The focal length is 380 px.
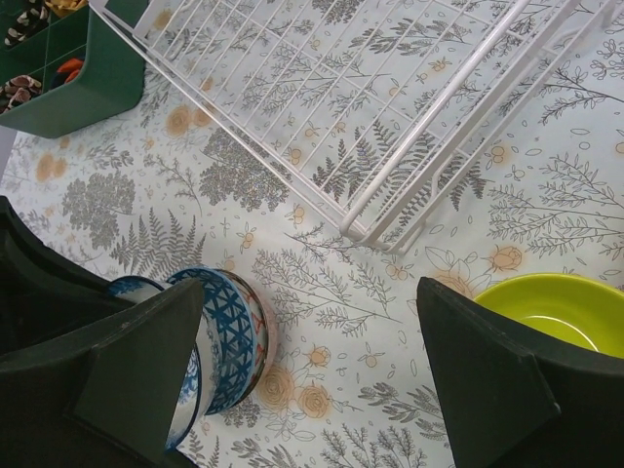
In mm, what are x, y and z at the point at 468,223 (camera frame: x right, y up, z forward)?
(122, 11, 298)

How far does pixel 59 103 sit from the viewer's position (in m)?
0.47

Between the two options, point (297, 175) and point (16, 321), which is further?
point (297, 175)

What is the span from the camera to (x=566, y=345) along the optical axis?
0.08 meters

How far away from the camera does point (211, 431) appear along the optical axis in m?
0.38

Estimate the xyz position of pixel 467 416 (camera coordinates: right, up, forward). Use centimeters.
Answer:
(4.1, -4.8, 10.1)

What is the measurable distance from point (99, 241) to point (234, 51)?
0.29 meters

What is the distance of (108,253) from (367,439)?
0.38 metres

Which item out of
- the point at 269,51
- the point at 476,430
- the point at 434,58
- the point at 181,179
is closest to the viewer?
the point at 476,430

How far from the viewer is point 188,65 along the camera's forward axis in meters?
0.47

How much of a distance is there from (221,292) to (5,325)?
128 millimetres

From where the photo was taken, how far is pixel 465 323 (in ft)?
0.33

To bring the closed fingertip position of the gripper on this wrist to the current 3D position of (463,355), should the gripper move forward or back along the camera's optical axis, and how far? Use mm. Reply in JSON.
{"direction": "back", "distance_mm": 46}

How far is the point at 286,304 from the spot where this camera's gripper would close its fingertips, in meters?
0.22

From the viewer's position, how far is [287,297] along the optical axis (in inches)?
14.16

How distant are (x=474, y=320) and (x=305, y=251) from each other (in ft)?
0.87

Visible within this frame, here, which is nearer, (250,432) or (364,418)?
(364,418)

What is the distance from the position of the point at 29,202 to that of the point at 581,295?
705 mm

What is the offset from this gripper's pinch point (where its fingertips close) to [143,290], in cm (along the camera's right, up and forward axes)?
(-11.7, -1.7, 11.8)

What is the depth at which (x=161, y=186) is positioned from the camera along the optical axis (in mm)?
459

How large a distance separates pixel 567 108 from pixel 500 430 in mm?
280

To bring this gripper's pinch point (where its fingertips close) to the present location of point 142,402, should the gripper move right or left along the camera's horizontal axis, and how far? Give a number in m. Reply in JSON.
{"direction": "left", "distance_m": 0.042}

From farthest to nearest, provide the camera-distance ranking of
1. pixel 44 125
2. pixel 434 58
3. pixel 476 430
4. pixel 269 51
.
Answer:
1. pixel 44 125
2. pixel 269 51
3. pixel 434 58
4. pixel 476 430

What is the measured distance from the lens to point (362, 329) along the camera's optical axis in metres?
0.32

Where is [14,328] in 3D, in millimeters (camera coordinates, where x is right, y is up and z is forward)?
(-174, -52, 221)

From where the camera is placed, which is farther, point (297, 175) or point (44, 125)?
point (44, 125)

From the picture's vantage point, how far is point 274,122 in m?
0.40
